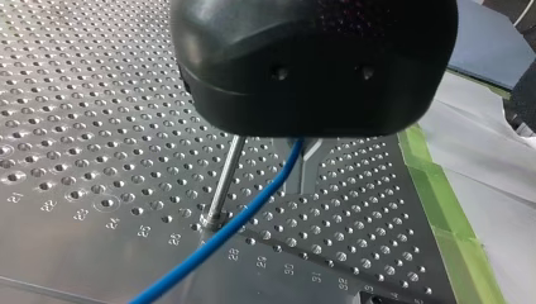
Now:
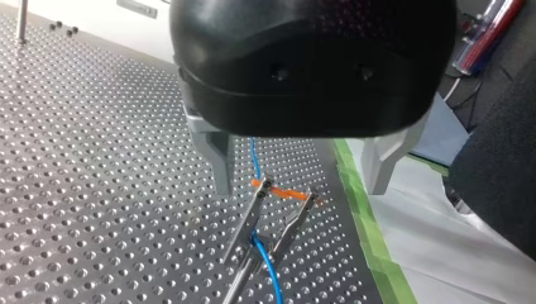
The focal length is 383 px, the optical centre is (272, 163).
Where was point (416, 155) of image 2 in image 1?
[476, 77]
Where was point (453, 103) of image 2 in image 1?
[524, 26]
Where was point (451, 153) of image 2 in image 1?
[515, 76]
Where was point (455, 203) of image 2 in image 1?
[517, 127]
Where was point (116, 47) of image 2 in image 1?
out of view
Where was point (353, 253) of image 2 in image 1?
[389, 151]
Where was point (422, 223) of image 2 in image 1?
[474, 137]
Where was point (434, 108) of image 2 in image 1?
[501, 32]
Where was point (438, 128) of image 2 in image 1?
[503, 52]
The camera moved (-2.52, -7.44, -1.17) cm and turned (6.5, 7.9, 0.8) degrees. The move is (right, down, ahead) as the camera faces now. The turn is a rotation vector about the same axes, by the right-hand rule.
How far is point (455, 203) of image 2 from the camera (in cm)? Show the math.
In image 1: (517, 127)
Lens distortion: small
With the camera's turn undone = (517, 127) rotated by (-6.5, -7.9, -0.8) degrees = (447, 169)
Shift in y = 169 − 203 = -34 px
Pixels from centre = 169 − 163 = 6 px
Depth = (focal length × move down − pixels from centre × move ahead) ÷ shift = (383 × (-7.44) − 6 × (-1.17)) ÷ (-34) = (-2849.52 − (-7.02)) ÷ (-34) = -2842.5 ÷ (-34) = 83.6 cm
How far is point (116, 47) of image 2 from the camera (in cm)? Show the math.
In image 1: out of view, so can't triangulate
Estimated depth ≈ 75.4 cm
